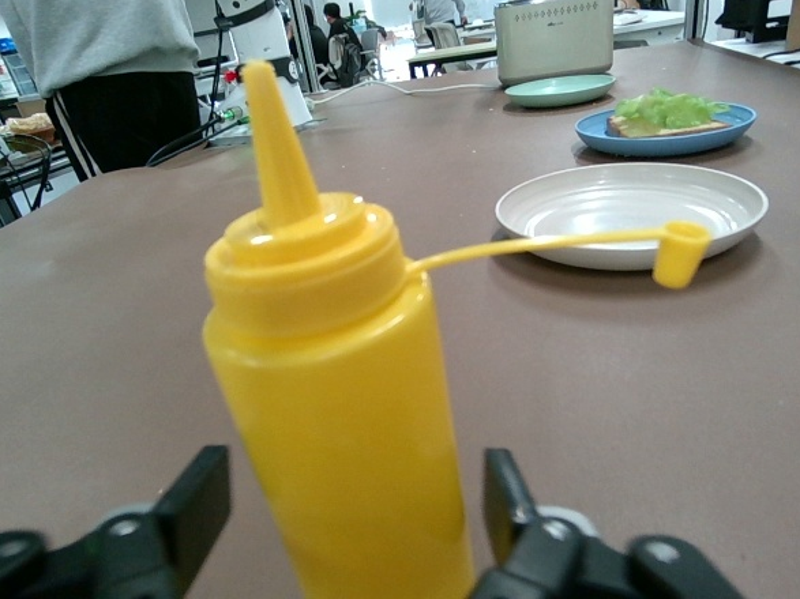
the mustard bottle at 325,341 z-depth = 91 millimetres
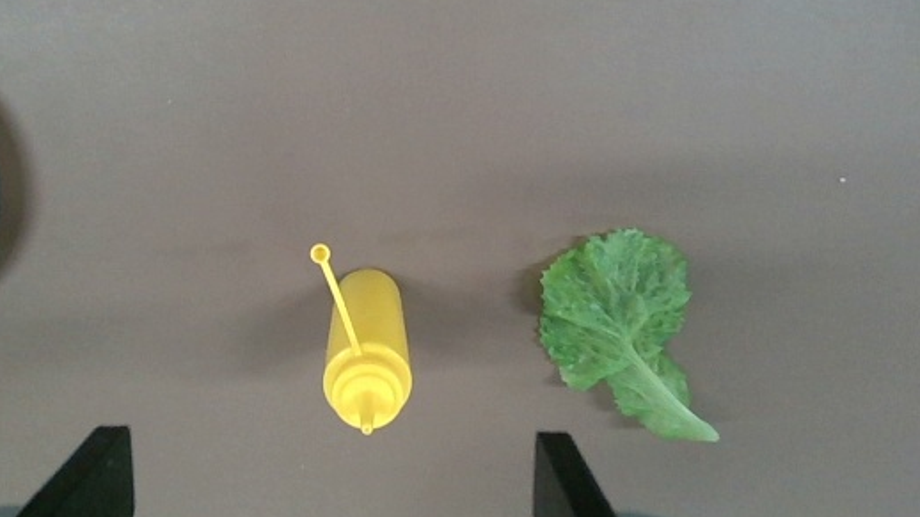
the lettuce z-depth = 491 millimetres
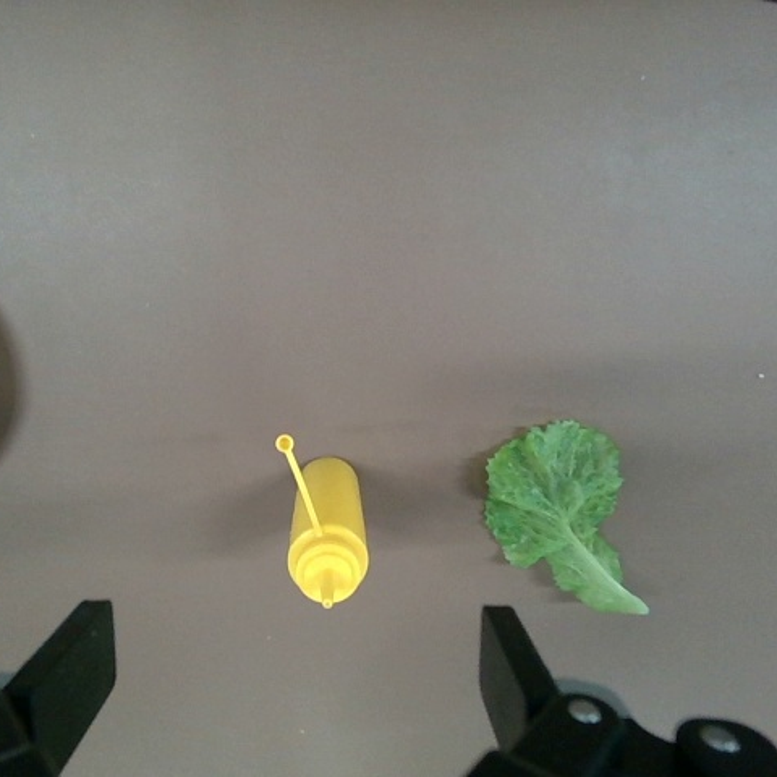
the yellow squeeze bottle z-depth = 366 millimetres
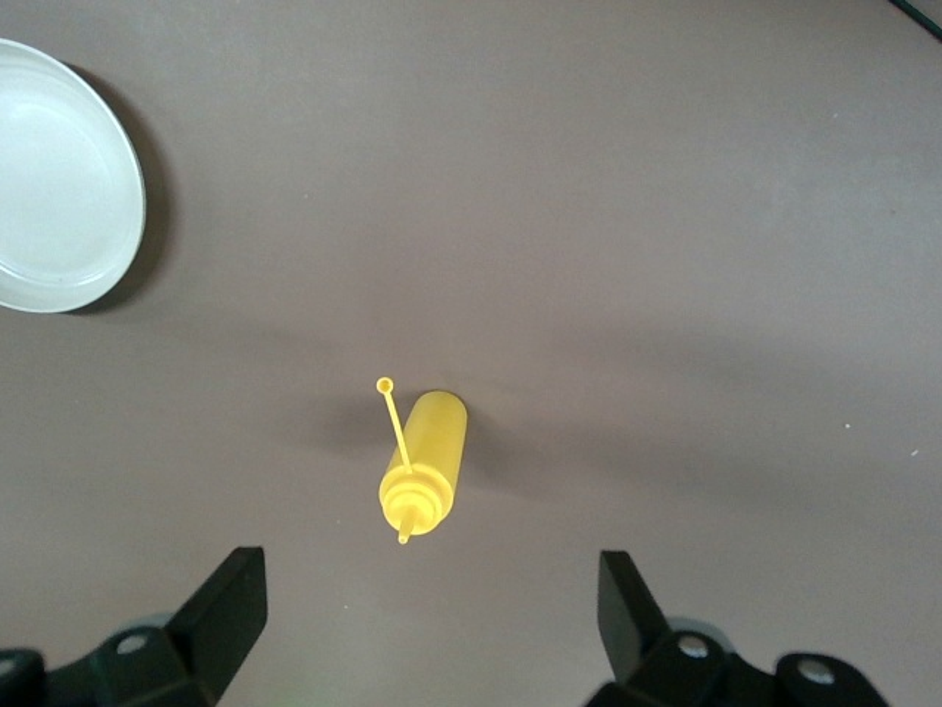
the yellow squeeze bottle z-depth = 349 millimetres
